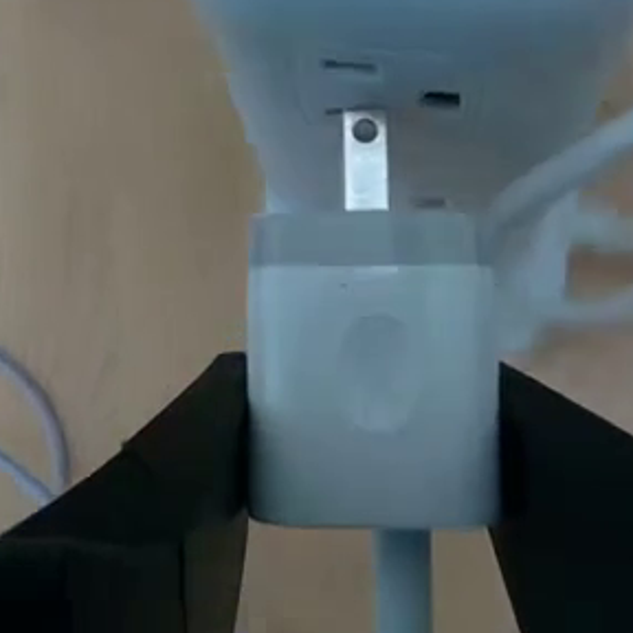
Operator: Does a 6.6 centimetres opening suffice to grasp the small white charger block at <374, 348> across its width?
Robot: yes
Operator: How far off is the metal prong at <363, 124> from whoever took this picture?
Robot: The depth is 9.7 centimetres.
